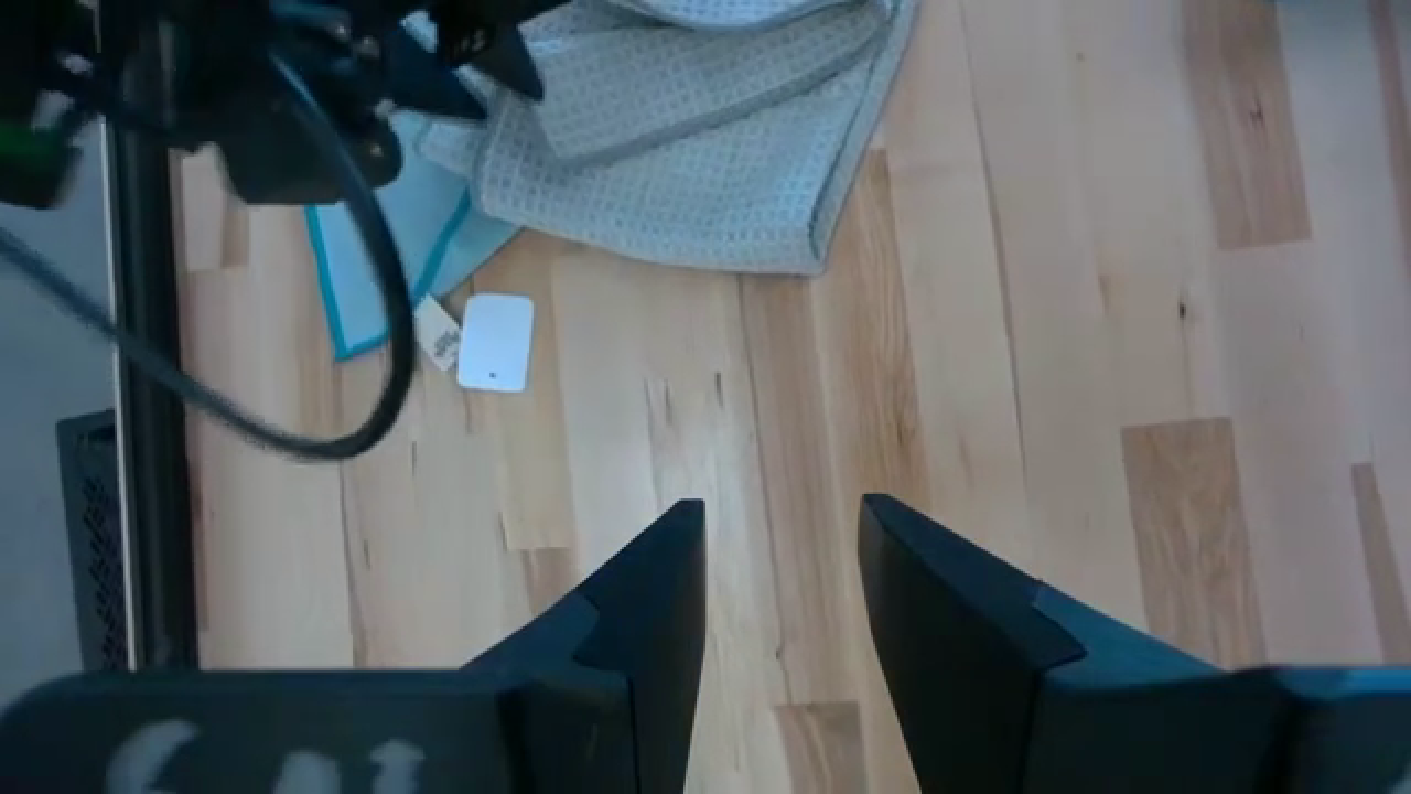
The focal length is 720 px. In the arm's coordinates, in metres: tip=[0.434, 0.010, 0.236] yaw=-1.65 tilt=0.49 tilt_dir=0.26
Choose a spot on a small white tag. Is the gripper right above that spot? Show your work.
Small white tag: pixel (497, 327)
Where the gripper would land: (823, 500)
Gap right in the image ≈ -0.166 m
Gap up in the image ≈ 0.090 m
Image right, in the arm's axes = (cos(yaw), sin(yaw)) = (cos(-1.65), sin(-1.65)) = (-0.079, -0.997)
Image up, in the arm's axes = (-sin(yaw), cos(yaw)) = (0.997, -0.079)
Move = gap right * image right + gap up * image up = -0.166 * (-0.079, -0.997) + 0.090 * (0.997, -0.079) = (0.103, 0.158) m
New position = tip + move = (0.434, 0.010) + (0.103, 0.158) = (0.537, 0.168) m
Distance to move = sqrt(0.103^2 + 0.158^2) = 0.189 m
Lined up (within 0.02 m)? 0.189 >= 0.02, so no
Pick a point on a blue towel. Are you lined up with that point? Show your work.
Blue towel: pixel (448, 234)
Where the gripper would land: (823, 500)
Gap right in the image ≈ -0.193 m
Gap up in the image ≈ 0.140 m
Image right, in the arm's axes = (cos(yaw), sin(yaw)) = (cos(-1.65), sin(-1.65)) = (-0.079, -0.997)
Image up, in the arm's axes = (-sin(yaw), cos(yaw)) = (0.997, -0.079)
Move = gap right * image right + gap up * image up = -0.193 * (-0.079, -0.997) + 0.140 * (0.997, -0.079) = (0.155, 0.181) m
New position = tip + move = (0.434, 0.010) + (0.155, 0.181) = (0.589, 0.191) m
Distance to move = sqrt(0.155^2 + 0.181^2) = 0.238 m
Lined up (within 0.02 m)? 0.238 >= 0.02, so no
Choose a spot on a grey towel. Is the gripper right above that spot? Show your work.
Grey towel: pixel (677, 162)
Where the gripper would land: (823, 500)
Gap right in the image ≈ -0.069 m
Gap up in the image ≈ 0.170 m
Image right, in the arm's axes = (cos(yaw), sin(yaw)) = (cos(-1.65), sin(-1.65)) = (-0.079, -0.997)
Image up, in the arm's axes = (-sin(yaw), cos(yaw)) = (0.997, -0.079)
Move = gap right * image right + gap up * image up = -0.069 * (-0.079, -0.997) + 0.170 * (0.997, -0.079) = (0.175, 0.055) m
New position = tip + move = (0.434, 0.010) + (0.175, 0.055) = (0.609, 0.065) m
Distance to move = sqrt(0.175^2 + 0.055^2) = 0.183 m
Lined up (within 0.02 m)? 0.183 >= 0.02, so no
